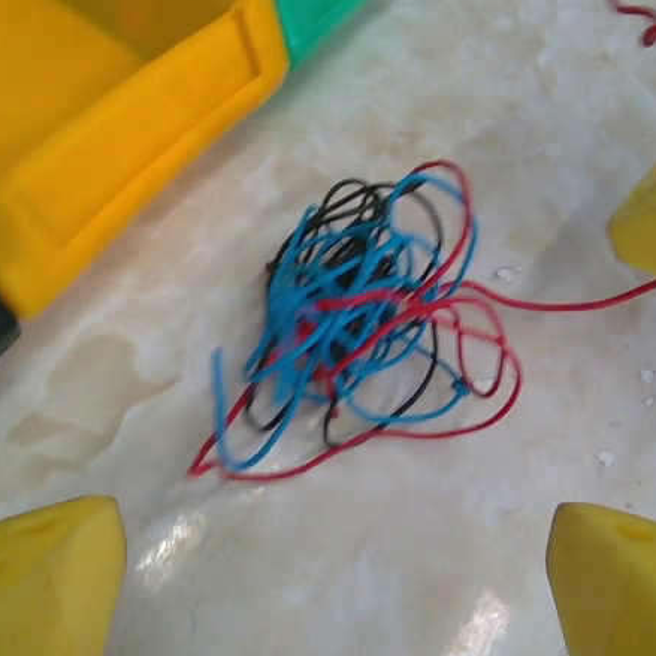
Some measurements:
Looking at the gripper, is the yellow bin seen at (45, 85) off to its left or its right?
left
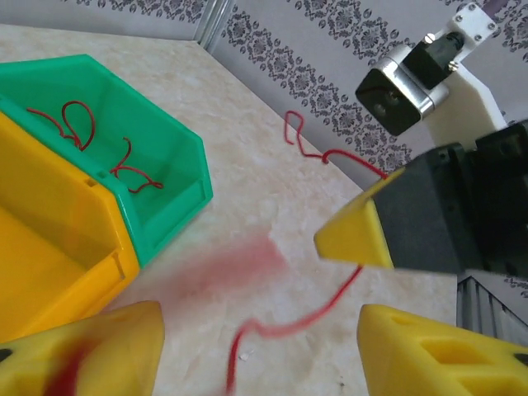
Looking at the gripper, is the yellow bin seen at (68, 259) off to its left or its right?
left
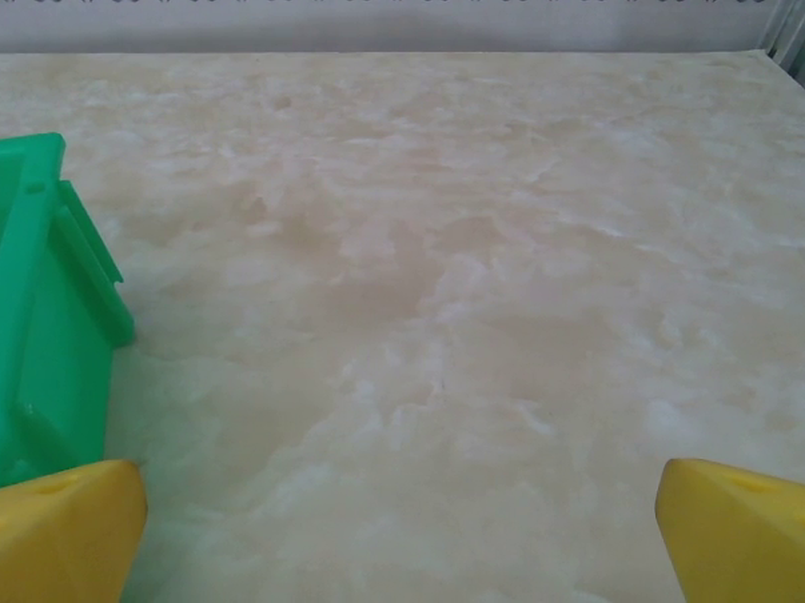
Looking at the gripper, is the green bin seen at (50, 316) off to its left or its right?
left
